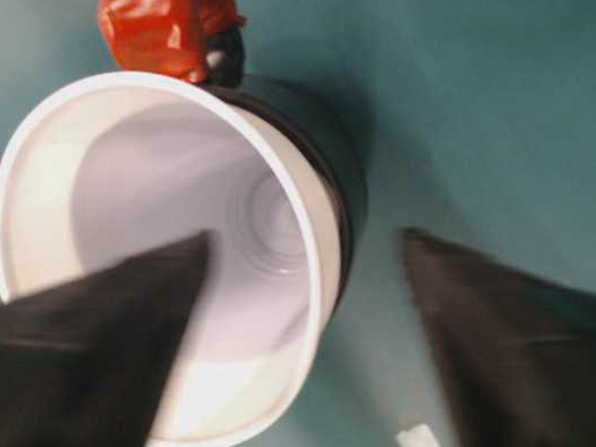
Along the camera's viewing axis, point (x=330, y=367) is 0.249 metres out.
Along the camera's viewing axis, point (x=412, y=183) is 0.230 metres out.
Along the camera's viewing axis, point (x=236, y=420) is 0.159 metres out.
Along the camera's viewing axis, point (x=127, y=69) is 0.170 metres out.
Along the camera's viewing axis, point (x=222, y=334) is 0.194 metres out.
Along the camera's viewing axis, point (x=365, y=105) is 0.227 metres out.
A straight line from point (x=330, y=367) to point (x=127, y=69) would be 0.128 metres long.
